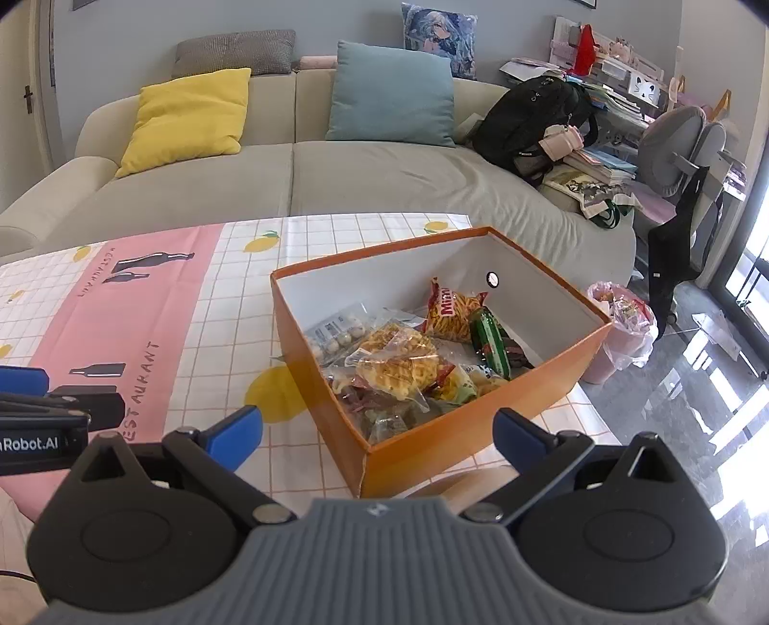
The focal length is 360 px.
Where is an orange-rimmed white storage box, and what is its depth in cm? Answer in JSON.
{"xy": [553, 322], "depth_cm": 40.3}
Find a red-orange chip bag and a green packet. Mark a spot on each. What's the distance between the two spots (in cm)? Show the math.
Red-orange chip bag: pixel (450, 309), depth ≈ 42.8 cm
Green packet: pixel (495, 348), depth ≈ 38.5 cm
Difference in the image plane ≈ 6.2 cm
Depth difference = 42.8 − 38.5 = 4.3 cm
Straight-line distance = √(difference in the image plane² + depth difference²) = √(6.2² + 4.3²) = 7.5 cm
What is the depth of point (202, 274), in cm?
53.1
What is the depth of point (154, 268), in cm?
53.8
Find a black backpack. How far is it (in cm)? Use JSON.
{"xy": [508, 137], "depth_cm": 100.4}
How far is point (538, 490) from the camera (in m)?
0.061
